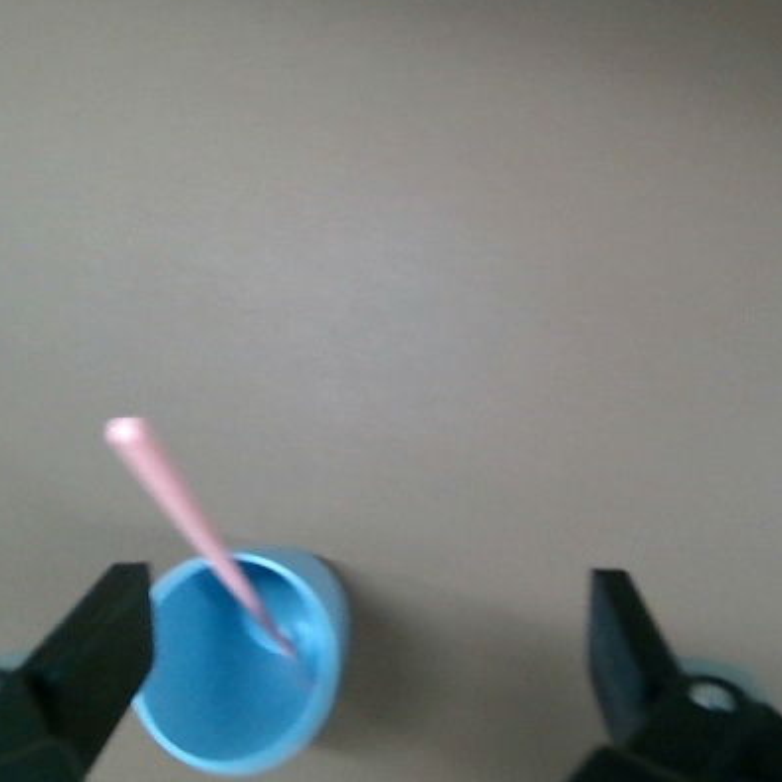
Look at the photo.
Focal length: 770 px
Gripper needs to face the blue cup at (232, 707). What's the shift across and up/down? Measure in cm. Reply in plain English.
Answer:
In the plane perpendicular to the gripper's axis, the tool must move to align with the blue cup at (232, 707) by 7.2 centimetres to the left and 12.8 centimetres down.
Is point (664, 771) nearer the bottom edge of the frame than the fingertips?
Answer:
Yes.
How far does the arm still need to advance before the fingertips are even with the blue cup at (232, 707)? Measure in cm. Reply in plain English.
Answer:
Depth-wise, along the approach, the blue cup at (232, 707) lies in front of the fingers by 14.9 centimetres.
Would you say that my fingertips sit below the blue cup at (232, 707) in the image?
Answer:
No.
